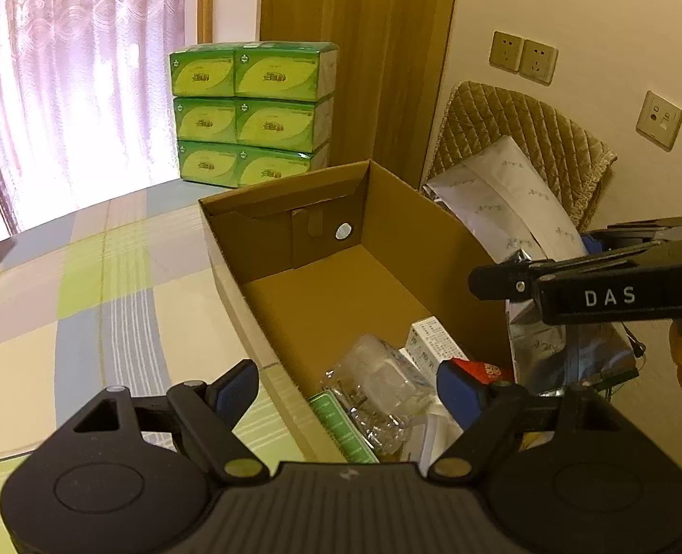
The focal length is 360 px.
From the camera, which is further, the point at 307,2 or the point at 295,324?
the point at 307,2

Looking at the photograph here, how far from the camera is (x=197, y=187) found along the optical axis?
59.9 cm

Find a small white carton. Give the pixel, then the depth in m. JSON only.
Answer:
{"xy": [429, 342], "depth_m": 0.300}

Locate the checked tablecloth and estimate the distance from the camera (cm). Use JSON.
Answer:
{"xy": [94, 285], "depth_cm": 40.3}

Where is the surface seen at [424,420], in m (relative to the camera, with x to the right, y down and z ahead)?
(0.056, 0.096, 0.222)

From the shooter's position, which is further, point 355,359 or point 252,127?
point 252,127

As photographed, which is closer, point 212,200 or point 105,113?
point 212,200

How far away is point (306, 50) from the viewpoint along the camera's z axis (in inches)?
16.62

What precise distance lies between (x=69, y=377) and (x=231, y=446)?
0.37 m

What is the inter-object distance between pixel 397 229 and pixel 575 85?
541mm

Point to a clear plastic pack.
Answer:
[376,380]

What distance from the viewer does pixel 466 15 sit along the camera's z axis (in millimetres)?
667

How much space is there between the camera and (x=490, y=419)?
75 mm

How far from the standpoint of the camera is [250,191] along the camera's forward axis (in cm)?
35.2

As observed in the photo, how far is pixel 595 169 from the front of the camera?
20.26 inches

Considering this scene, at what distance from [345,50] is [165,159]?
1.02 metres

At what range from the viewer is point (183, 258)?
1.496 ft

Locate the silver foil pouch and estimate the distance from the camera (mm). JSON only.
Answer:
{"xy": [510, 203], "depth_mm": 188}

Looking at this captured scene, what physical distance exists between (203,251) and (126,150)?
112.3cm

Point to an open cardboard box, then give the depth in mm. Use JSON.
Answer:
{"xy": [285, 203], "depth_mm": 385}

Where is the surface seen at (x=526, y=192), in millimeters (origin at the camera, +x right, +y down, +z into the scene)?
(113, -52, 194)

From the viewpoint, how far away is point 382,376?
23.3 cm
